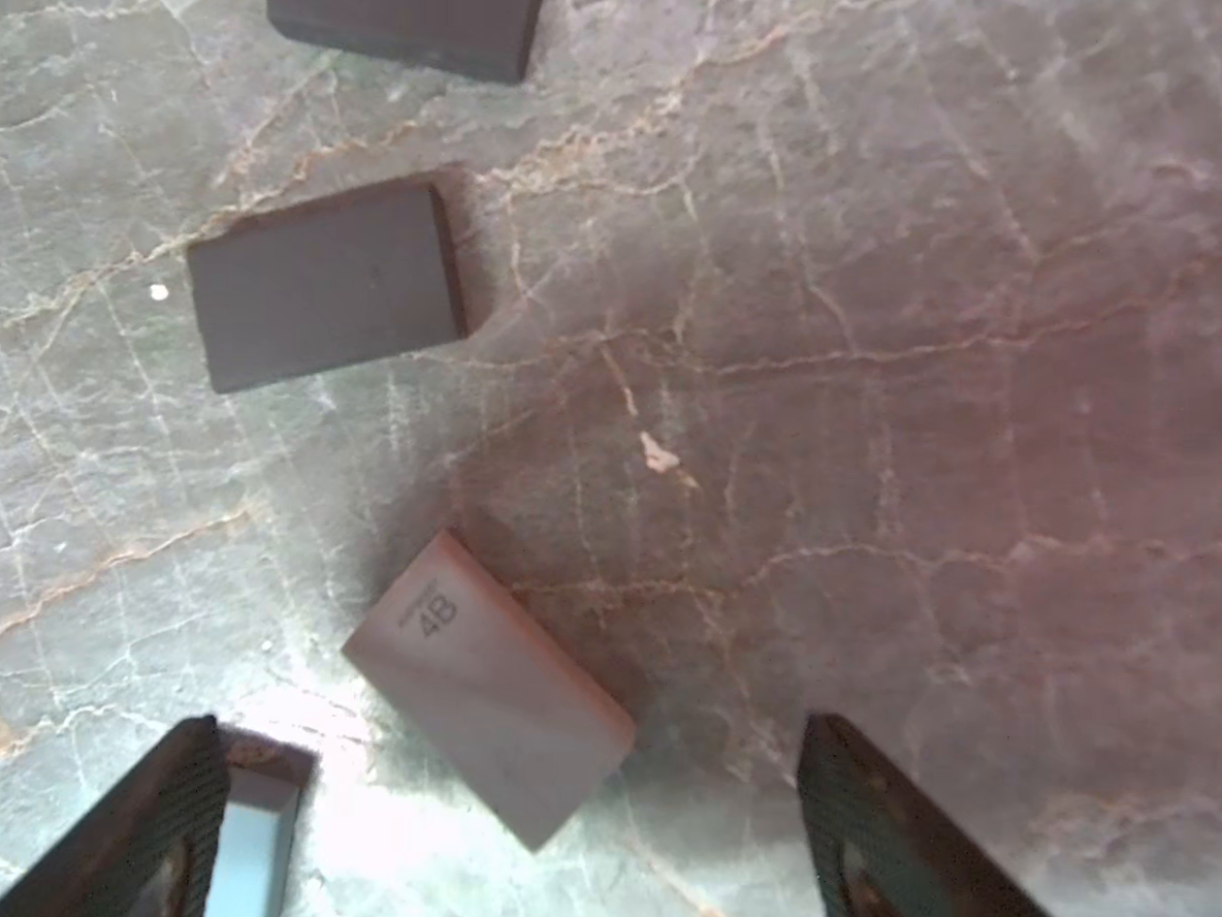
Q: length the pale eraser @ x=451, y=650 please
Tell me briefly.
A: Taking its longest dimension, the pale eraser @ x=451, y=650 measures about 4.4 cm.
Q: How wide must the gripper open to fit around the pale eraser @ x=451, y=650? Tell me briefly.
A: The real width of the pale eraser @ x=451, y=650 is roughly 2.5 cm.
